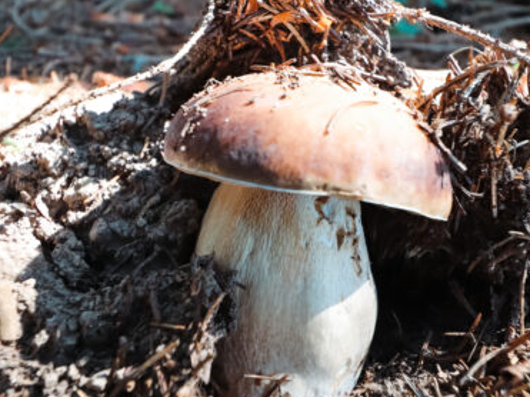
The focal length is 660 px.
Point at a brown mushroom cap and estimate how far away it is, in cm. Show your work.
Position in the image: (310, 140)
Opposite edges: (176, 117), (445, 166)
Apparent size = sqrt((445 - 176)^2 + (166 - 117)^2) = 273 px
Real size ≈ 8.7 cm
Distance from the camera = focal length * real size / apparent size = 660 * 8.7 / 273 = 21.0 cm
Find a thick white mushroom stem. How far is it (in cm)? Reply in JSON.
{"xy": [292, 294], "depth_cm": 23.8}
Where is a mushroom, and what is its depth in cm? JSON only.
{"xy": [302, 219], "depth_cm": 24.5}
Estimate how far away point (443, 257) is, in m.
0.287
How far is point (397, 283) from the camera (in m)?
0.306
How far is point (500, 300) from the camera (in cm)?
26.2
